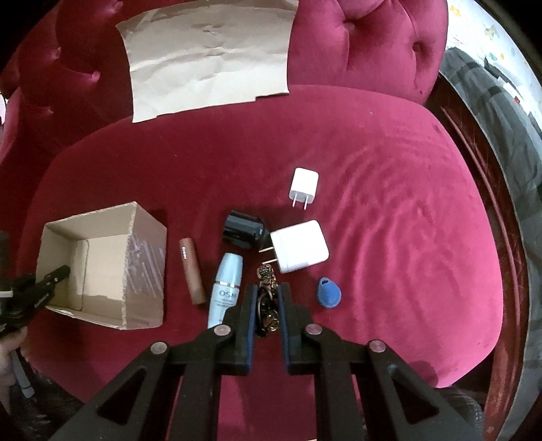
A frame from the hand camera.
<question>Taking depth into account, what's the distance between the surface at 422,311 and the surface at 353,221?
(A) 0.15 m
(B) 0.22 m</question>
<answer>(A)</answer>
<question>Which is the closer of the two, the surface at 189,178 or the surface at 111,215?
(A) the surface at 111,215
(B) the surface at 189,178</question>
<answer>(A)</answer>
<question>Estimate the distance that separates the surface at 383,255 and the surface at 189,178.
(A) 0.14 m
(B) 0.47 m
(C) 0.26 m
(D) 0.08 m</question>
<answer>(C)</answer>
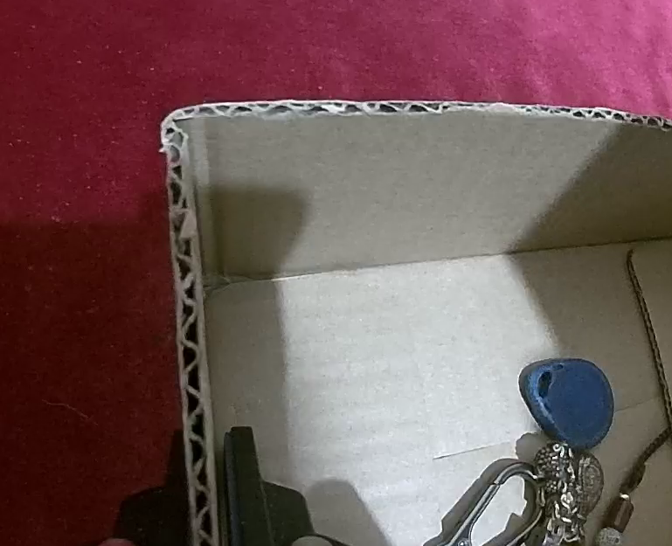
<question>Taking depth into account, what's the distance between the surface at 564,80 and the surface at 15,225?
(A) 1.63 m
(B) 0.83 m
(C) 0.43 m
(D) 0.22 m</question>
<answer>(D)</answer>
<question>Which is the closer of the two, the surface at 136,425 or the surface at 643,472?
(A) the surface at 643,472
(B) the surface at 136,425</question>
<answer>(B)</answer>
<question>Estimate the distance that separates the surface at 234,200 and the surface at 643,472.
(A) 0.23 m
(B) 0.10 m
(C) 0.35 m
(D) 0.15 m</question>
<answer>(D)</answer>
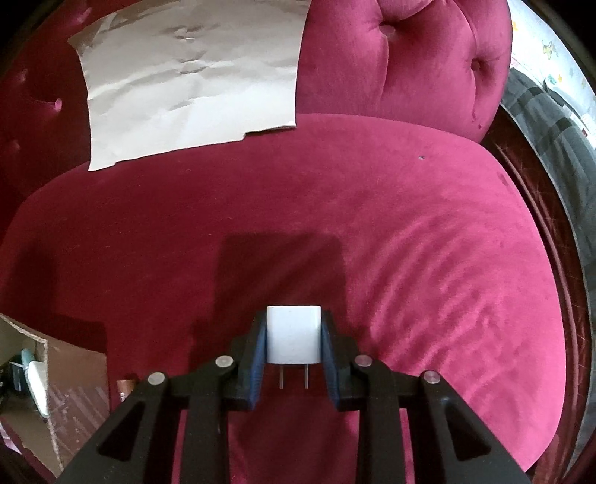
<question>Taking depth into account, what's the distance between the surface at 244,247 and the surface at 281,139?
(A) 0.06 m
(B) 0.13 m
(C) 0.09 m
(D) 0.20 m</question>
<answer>(B)</answer>
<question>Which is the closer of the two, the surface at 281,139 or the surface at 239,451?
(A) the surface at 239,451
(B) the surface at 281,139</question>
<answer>(A)</answer>
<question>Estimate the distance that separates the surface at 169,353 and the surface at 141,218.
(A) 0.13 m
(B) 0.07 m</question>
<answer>(A)</answer>
